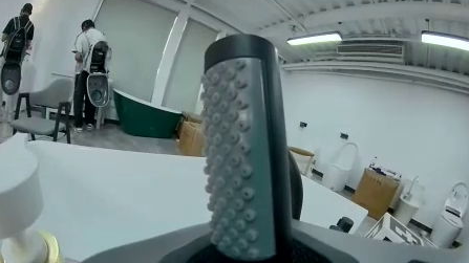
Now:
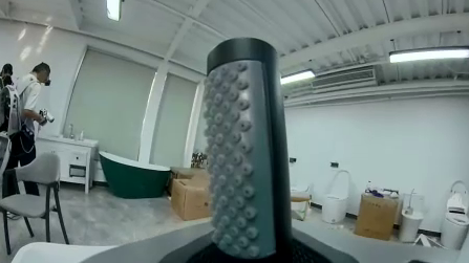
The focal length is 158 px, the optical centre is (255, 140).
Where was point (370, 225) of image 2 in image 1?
[366, 200]
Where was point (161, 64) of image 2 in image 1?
[182, 8]
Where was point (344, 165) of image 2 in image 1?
[354, 138]
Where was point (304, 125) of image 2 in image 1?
[323, 91]
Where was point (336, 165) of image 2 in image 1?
[346, 136]
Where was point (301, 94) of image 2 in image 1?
[324, 59]
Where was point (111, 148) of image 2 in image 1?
[125, 87]
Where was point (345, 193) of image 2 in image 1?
[349, 165]
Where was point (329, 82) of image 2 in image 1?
[356, 50]
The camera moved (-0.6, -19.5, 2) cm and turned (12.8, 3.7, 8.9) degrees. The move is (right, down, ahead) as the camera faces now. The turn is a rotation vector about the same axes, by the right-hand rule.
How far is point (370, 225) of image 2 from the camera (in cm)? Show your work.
Match in image 1: (366, 200)
Lens distortion: too large to triangulate
Depth by eye ≈ 191.0 cm
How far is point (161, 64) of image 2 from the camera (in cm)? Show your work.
Match in image 1: (182, 8)
Lens distortion: too large to triangulate
Depth by eye ≈ 285.9 cm
